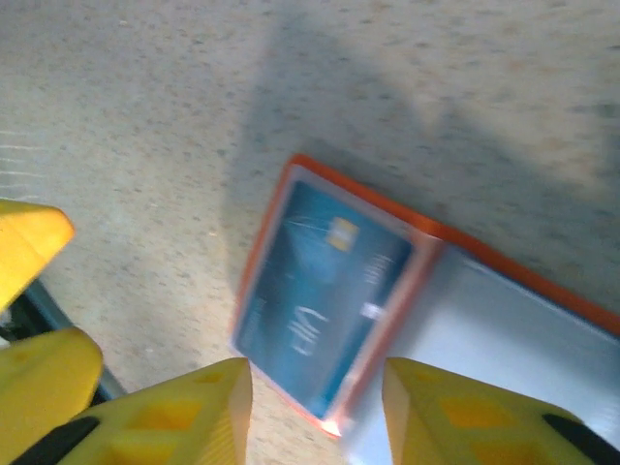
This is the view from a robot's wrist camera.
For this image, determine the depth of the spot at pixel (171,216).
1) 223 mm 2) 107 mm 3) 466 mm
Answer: 1
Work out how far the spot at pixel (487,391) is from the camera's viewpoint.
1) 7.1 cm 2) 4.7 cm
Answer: 1
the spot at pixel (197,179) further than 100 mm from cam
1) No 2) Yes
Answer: 2
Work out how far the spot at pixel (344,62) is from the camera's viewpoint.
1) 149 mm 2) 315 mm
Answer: 1
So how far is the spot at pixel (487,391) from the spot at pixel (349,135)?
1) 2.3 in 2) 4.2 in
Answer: 2
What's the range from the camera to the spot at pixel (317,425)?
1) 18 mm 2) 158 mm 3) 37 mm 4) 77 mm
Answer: 2
